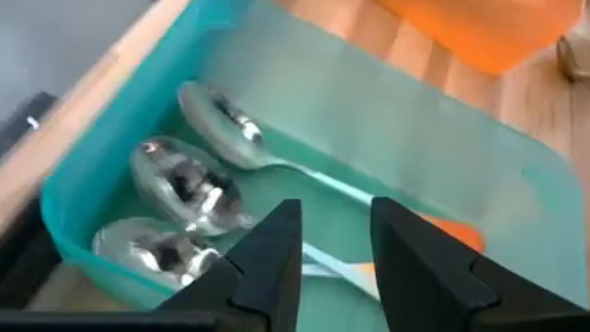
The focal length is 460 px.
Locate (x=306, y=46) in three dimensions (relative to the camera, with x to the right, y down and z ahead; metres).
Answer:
(0.005, -0.054, 0.205)

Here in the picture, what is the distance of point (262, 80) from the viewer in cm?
22.9

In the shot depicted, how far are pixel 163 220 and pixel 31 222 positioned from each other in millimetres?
50

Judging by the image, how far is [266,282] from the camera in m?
0.066

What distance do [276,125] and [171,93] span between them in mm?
60

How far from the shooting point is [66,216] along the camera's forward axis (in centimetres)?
14.4

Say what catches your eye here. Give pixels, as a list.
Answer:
- teal bin [282,192]

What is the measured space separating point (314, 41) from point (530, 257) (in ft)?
0.445

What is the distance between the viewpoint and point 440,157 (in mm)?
223

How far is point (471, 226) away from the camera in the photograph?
0.242m

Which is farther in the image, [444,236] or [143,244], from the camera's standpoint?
[143,244]

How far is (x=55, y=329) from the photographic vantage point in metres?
0.035

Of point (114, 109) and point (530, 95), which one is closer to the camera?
point (114, 109)

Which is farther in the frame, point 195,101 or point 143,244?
point 195,101

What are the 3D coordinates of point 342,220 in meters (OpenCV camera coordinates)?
(0.024, 0.027, 0.226)

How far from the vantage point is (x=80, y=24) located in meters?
1.321

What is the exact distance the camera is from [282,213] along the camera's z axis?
3.73 inches

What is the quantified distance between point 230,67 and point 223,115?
0.033m
